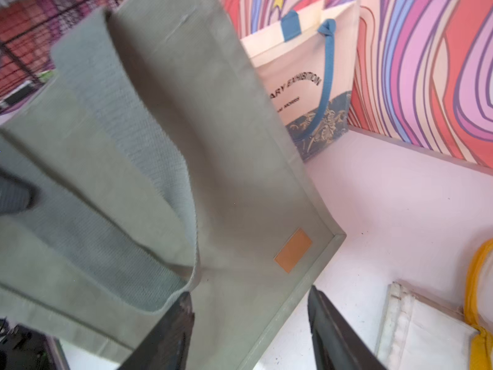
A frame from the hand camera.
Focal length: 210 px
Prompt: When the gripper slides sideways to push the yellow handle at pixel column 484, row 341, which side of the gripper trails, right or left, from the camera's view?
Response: Left

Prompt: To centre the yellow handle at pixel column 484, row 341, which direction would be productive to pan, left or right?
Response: Right

